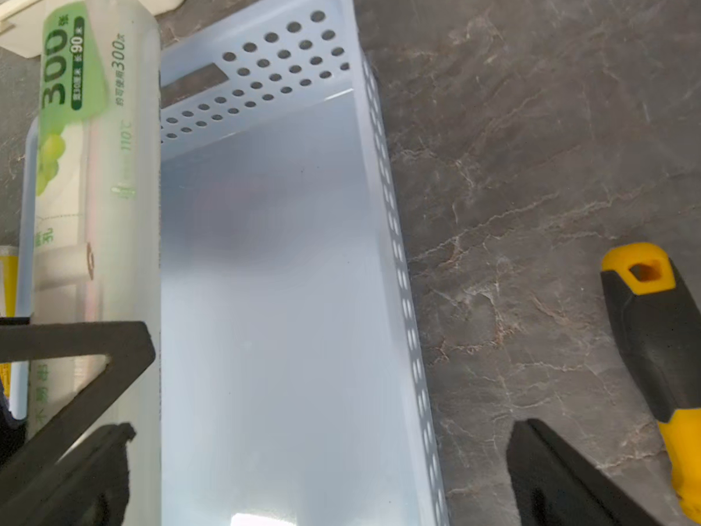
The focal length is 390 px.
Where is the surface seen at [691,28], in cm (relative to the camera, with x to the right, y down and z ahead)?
(17.8, -11.6, 21.4)

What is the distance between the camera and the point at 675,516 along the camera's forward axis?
7.78 inches

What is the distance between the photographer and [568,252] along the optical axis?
22.1 cm

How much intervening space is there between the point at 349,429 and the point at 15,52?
0.523 metres

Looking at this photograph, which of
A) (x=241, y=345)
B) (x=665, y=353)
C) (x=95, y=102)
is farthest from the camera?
(x=241, y=345)

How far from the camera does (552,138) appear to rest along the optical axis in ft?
0.752

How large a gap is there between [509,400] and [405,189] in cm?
12.6

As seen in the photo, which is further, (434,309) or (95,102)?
(434,309)

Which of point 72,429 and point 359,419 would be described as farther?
point 359,419

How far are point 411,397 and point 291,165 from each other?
0.173 metres

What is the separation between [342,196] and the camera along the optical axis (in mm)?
265

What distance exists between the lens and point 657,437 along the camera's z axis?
0.662 feet

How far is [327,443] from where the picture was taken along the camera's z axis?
0.251 m

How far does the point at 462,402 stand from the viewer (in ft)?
0.752

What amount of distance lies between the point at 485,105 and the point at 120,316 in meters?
0.226

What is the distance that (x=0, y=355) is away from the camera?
10.9 cm

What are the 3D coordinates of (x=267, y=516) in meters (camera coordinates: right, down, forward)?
(-0.055, 0.151, 0.259)

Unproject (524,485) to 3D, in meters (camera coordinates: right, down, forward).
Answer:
(0.040, 0.048, 0.099)

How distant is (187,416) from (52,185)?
194 mm

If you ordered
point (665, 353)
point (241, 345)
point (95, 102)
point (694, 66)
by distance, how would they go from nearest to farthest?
point (95, 102)
point (665, 353)
point (694, 66)
point (241, 345)

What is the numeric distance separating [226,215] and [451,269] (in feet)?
0.555

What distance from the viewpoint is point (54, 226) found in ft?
0.476

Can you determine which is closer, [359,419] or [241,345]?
[359,419]
